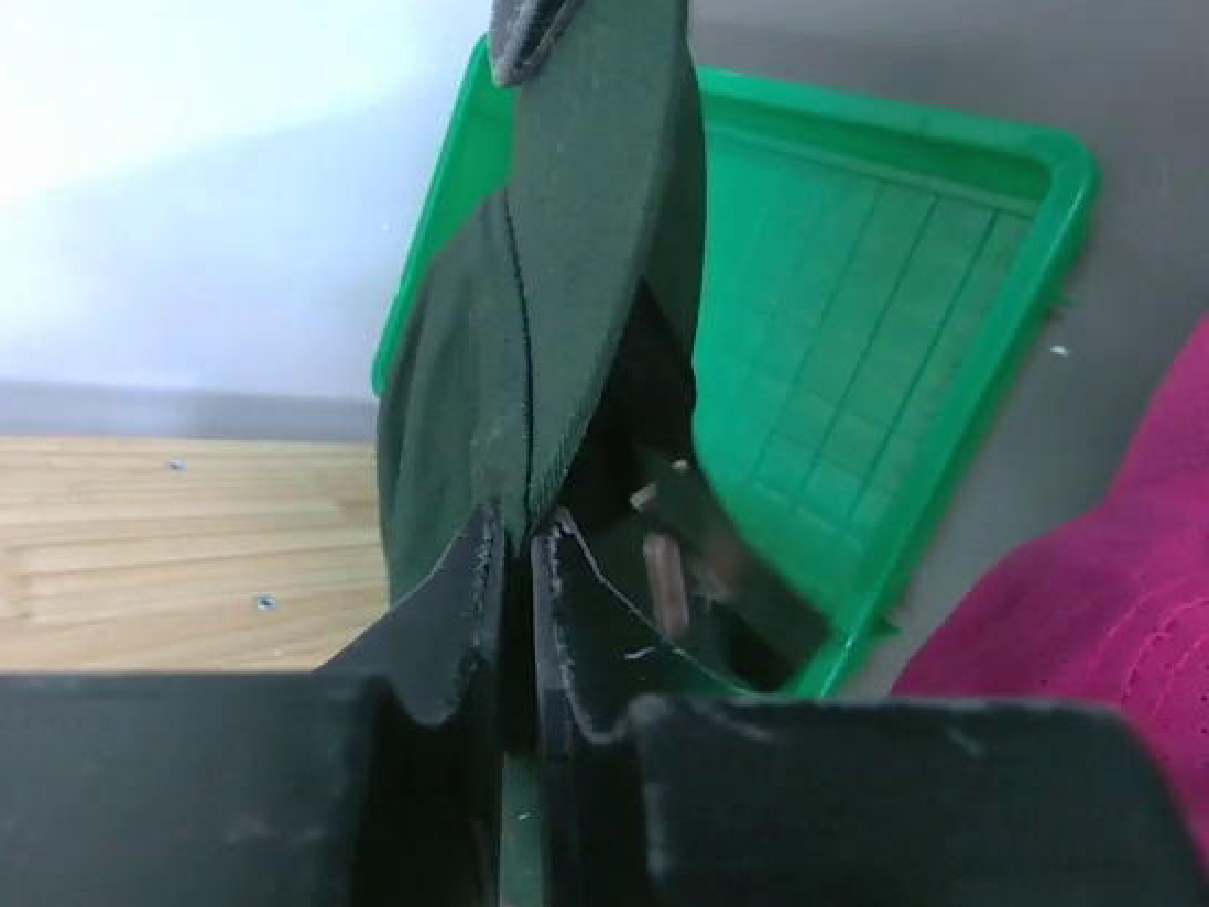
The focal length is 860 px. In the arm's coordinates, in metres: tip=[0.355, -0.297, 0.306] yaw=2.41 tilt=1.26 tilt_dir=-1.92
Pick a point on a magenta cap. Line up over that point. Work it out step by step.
Magenta cap: pixel (1122, 571)
Where the gripper would land: (1077, 567)
Error right in the image ≈ 0.068 m
Error up in the image ≈ -0.008 m
Image right, in the arm's axes = (cos(yaw), sin(yaw)) = (cos(2.41), sin(2.41)) = (-0.744, 0.668)
Image up, in the arm's axes = (-sin(yaw), cos(yaw)) = (-0.668, -0.744)
Move = error right × image right + error up × image up = 0.068 × (-0.744, 0.668) + (-0.008) × (-0.668, -0.744) = (-0.045, 0.051) m
New position = tip + move = (0.355, -0.297) + (-0.045, 0.051) = (0.310, -0.246) m
Distance to move = √((-0.045)² + 0.051²) = 0.068 m
Lined up to begin with (within 0.02 m)? 0.068 ≥ 0.02, so no
